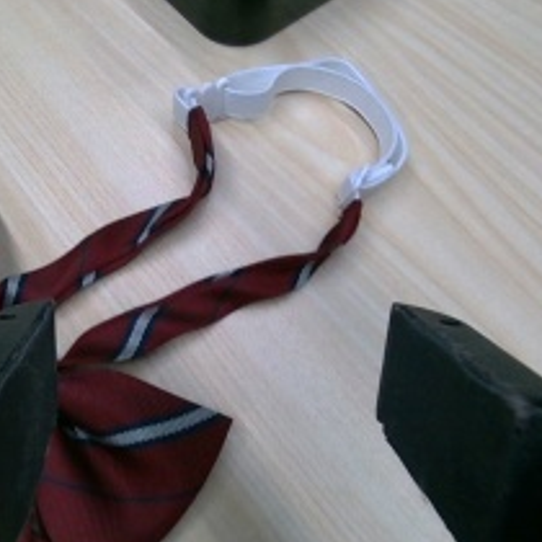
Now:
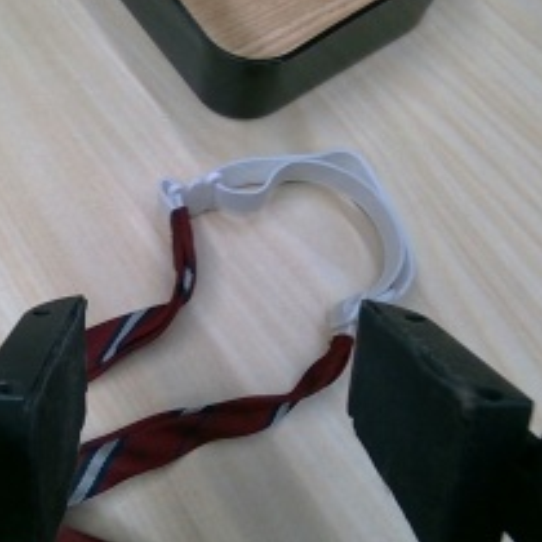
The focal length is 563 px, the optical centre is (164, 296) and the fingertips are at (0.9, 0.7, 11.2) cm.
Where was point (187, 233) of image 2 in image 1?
[204, 125]
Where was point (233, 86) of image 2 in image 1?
[232, 8]
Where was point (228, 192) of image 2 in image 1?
[236, 94]
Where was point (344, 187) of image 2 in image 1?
[336, 90]
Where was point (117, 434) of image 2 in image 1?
[155, 304]
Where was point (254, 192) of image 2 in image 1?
[259, 92]
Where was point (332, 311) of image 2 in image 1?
[338, 192]
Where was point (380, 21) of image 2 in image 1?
out of view
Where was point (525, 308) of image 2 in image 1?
[507, 181]
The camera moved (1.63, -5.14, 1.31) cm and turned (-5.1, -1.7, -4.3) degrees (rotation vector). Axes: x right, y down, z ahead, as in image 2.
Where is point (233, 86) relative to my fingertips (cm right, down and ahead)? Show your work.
In image 1: (232, 8)
Lens distortion: small
With the camera's turn undone = (232, 8) rotated by (5.1, 1.7, 4.3) degrees = (278, -53)
Shift in y = -53 - 86 = -139 px
Pixels from centre = -53 - 296 = -349 px
Depth = (focal length · move down - pixels from centre · move ahead) / shift = (563 · (-5.14) - (-349) · 1.31) / (-139) = (-2893.82 - (-457.19)) / (-139) = -2436.63 / (-139) = 17.5 cm
Right of the camera = (x - centre x) · depth / focal length = (233 - 164) · 17.5 / 563 = 2.1 cm
Down from the camera = (y - centre y) · depth / focal length = (86 - 296) · 17.5 / 563 = -6.5 cm
From the fingertips = (right, down, depth) - fingertips = (2.1, -6.5, 17.5) - (0.9, 0.7, 11.2) = (1.2, -7.2, 6.3) cm
Would the fingertips close on that exact spot? no
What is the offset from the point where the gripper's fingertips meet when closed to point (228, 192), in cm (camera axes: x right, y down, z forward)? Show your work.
In image 1: (236, 94)
Lens distortion: small
With the camera's turn undone = (236, 94) rotated by (5.1, 1.7, 4.3) degrees = (274, 41)
Shift in y = 41 - 192 = -151 px
Pixels from centre = 41 - 296 = -255 px
Depth = (focal length · move down - pixels from centre · move ahead) / shift = (563 · (-5.14) - (-255) · 1.31) / (-151) = (-2893.82 - (-334.05)) / (-151) = -2559.77 / (-151) = 17.0 cm
Right of the camera = (x - centre x) · depth / focal length = (228 - 164) · 17.0 / 563 = 1.9 cm
Down from the camera = (y - centre y) · depth / focal length = (192 - 296) · 17.0 / 563 = -3.1 cm
From the fingertips = (right, down, depth) - fingertips = (1.9, -3.1, 17.0) - (0.9, 0.7, 11.2) = (1.0, -3.8, 5.8) cm
Would the fingertips close on that exact spot? no
